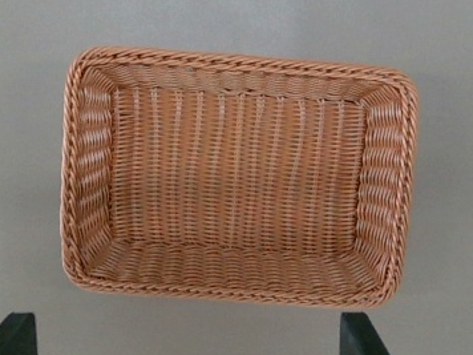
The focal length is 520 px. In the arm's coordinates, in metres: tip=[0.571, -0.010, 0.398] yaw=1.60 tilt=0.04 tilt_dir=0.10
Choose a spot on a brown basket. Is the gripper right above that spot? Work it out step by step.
Brown basket: pixel (239, 177)
Spot straight below the gripper: (211, 139)
Error right in the picture ≈ 0.030 m
Error up in the picture ≈ -0.043 m
Picture right, in the arm's axes = (cos(yaw), sin(yaw)) = (cos(1.60), sin(1.60)) = (-0.029, 1.000)
Picture up, in the arm's axes = (-sin(yaw), cos(yaw)) = (-1.000, -0.029)
Move = error right * picture right + error up * picture up = 0.030 * (-0.029, 1.000) + (-0.043) * (-1.000, -0.029) = (0.042, 0.031) m
Target = tip + move = (0.571, -0.010) + (0.042, 0.031) = (0.613, 0.021) m
Length of the move = sqrt(0.042^2 + 0.031^2) = 0.052 m
Lined up (within 0.02 m)? 0.052 >= 0.02, so no
